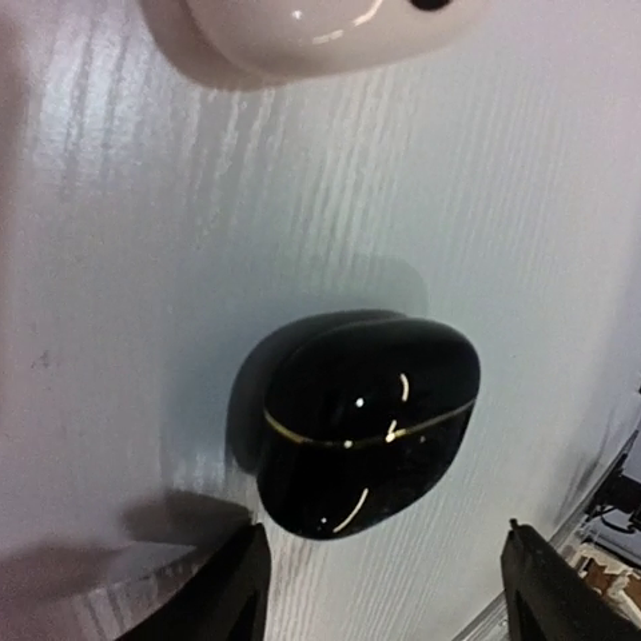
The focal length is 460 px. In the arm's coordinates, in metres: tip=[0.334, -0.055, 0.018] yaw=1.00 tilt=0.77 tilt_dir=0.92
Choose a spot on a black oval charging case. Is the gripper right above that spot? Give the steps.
Black oval charging case: pixel (370, 401)
Where the gripper would land: (321, 494)
Offset right in the picture ~ -0.002 m
Offset up in the picture ~ 0.044 m
Picture right, in the arm's axes = (cos(yaw), sin(yaw)) = (cos(1.00), sin(1.00)) = (0.540, 0.841)
Picture up, in the arm's axes = (-sin(yaw), cos(yaw)) = (-0.841, 0.540)
Move = offset right * picture right + offset up * picture up = -0.002 * (0.540, 0.841) + 0.044 * (-0.841, 0.540) = (-0.038, 0.022) m
Target = tip + move = (0.334, -0.055) + (-0.038, 0.022) = (0.296, -0.033) m
Distance to move = sqrt((-0.038)**2 + 0.022**2) = 0.044 m
Lined up (within 0.02 m)? 0.044 >= 0.02, so no
